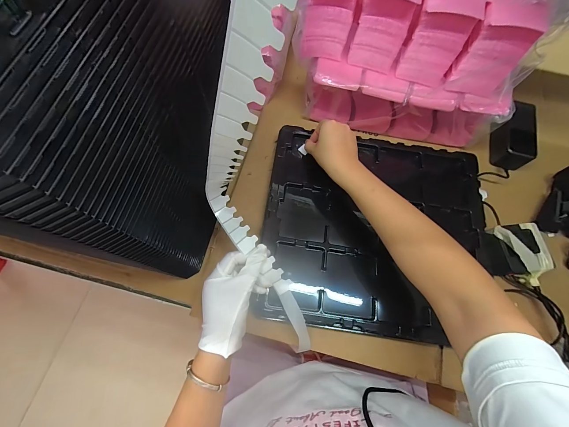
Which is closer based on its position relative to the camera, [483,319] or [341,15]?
[483,319]

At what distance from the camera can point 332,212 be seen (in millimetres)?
443

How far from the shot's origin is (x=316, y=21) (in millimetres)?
390

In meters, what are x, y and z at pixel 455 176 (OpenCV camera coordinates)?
(0.320, -0.069, 0.489)

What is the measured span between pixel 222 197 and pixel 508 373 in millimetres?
352

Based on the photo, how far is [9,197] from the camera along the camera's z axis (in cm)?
13.7

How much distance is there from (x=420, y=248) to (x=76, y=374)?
1224mm

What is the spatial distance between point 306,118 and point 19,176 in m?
0.481

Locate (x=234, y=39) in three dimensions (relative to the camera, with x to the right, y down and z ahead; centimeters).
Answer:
(-2.7, -9.2, 13.8)

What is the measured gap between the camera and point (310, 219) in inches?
17.37

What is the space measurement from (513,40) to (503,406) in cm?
43.2

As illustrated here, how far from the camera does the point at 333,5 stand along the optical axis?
0.372 meters

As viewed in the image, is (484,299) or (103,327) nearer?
(484,299)

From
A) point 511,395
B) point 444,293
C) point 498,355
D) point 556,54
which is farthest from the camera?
point 556,54

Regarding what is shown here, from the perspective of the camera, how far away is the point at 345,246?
16.81 inches

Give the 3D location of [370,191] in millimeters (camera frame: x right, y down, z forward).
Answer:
(119, -31, 361)

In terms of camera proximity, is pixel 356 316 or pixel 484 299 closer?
pixel 484 299

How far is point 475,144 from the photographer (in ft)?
1.746

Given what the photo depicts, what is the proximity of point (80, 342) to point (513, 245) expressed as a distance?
1.353 metres

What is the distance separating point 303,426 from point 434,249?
0.821 feet

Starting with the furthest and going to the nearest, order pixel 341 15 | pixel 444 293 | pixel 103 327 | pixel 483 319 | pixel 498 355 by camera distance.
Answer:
pixel 103 327
pixel 341 15
pixel 444 293
pixel 483 319
pixel 498 355

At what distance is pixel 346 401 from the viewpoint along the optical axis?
326 millimetres

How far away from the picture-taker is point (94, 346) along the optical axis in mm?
983
